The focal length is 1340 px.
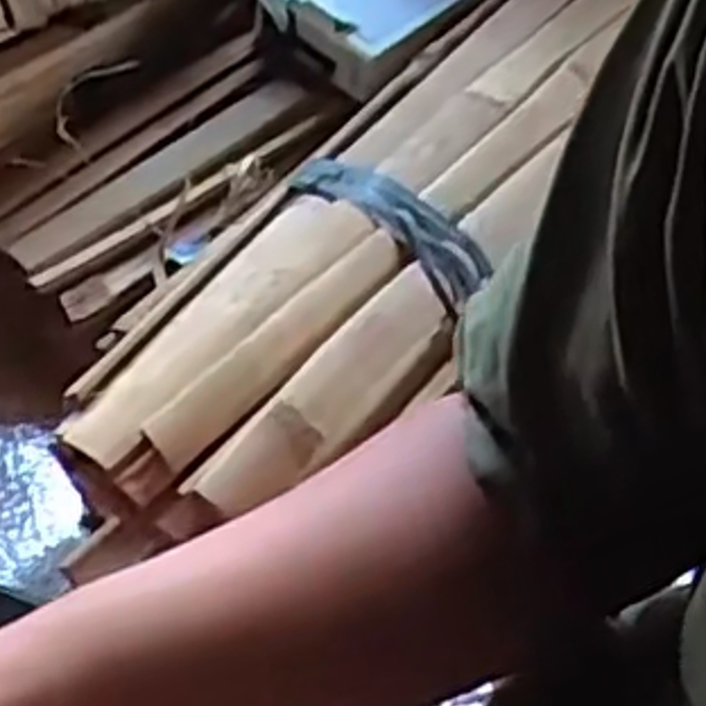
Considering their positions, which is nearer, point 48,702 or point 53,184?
point 48,702

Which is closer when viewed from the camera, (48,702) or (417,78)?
(48,702)

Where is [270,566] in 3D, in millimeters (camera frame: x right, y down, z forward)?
(-27, 68, 425)

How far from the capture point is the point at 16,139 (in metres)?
0.839

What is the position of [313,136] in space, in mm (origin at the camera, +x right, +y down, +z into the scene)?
(-25, -132, 826)

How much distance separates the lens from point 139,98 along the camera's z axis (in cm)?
83.4

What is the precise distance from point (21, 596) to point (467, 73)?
0.377m

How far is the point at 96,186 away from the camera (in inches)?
31.77

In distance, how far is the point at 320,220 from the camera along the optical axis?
690 millimetres

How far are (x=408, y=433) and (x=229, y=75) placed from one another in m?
0.451

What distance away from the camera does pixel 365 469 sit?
46.7 centimetres

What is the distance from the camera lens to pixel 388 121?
738mm

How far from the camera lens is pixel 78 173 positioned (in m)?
0.807

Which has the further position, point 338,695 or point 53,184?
point 53,184

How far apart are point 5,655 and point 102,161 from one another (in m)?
0.498

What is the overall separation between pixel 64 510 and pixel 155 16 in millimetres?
331

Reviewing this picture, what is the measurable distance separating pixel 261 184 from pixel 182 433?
0.245 meters

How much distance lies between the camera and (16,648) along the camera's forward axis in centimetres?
36.7

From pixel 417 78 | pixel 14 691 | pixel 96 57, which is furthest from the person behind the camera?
pixel 96 57

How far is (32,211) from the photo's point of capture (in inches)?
30.92

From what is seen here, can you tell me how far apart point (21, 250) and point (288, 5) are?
233 mm

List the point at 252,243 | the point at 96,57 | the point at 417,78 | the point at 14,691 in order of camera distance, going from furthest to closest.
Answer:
1. the point at 96,57
2. the point at 417,78
3. the point at 252,243
4. the point at 14,691

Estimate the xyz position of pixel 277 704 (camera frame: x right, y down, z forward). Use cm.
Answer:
(-2.4, 11.3, 42.7)
